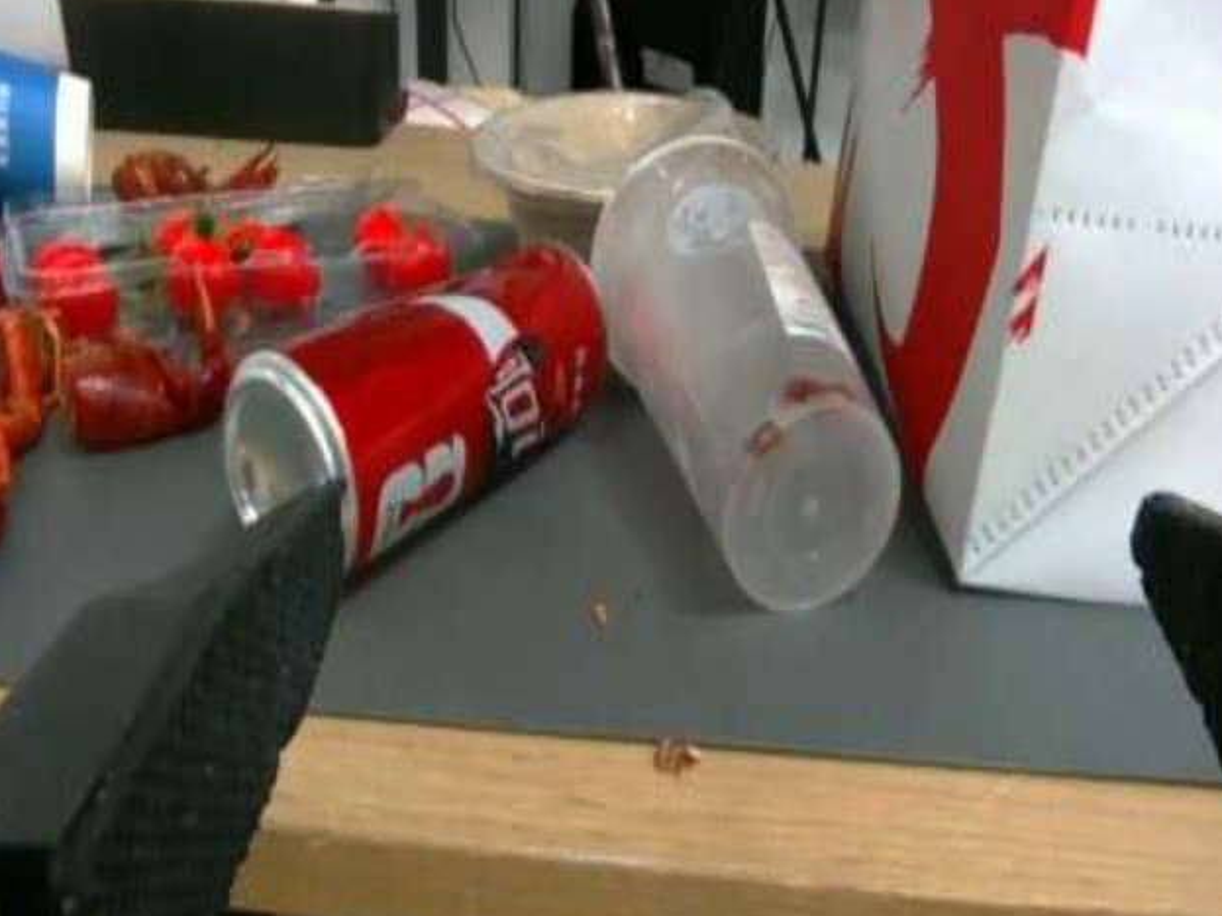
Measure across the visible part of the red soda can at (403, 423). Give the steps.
Real size ~ 14.4 cm
Edge pixels: (233, 489), (604, 346)
Size in the image = sqrt((604 - 233)**2 + (489 - 346)**2) = 398 px
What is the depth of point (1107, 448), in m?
0.295
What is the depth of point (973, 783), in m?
0.245
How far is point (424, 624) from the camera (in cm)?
28.1
